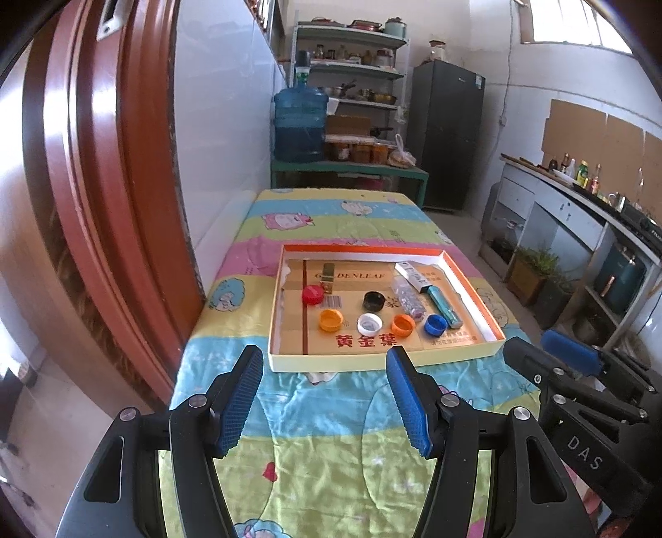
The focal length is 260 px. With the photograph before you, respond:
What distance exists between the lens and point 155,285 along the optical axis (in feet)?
0.788

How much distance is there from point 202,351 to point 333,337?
6.41 inches

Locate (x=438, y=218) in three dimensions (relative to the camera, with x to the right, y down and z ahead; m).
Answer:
(1.036, -0.601, 2.139)

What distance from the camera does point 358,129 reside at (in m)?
1.180

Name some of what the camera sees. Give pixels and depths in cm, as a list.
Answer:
- cartoon-print quilt (315,435): 21.3 cm

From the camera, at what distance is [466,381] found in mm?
261

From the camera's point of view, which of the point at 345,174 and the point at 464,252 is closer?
the point at 464,252

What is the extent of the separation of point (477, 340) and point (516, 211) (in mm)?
1401

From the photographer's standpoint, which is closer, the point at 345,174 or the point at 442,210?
the point at 345,174

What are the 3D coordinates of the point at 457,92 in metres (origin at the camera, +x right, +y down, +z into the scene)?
(1.148, -1.673, 1.545)

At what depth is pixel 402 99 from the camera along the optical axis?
1789 millimetres

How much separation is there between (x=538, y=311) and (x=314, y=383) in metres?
1.446

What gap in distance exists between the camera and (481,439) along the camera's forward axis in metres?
0.061

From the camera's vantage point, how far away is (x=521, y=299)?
119.3cm

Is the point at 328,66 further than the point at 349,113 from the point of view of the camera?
No

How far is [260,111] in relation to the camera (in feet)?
2.359

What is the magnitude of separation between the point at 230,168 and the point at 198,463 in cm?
52.8

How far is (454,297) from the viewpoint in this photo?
15.25 inches
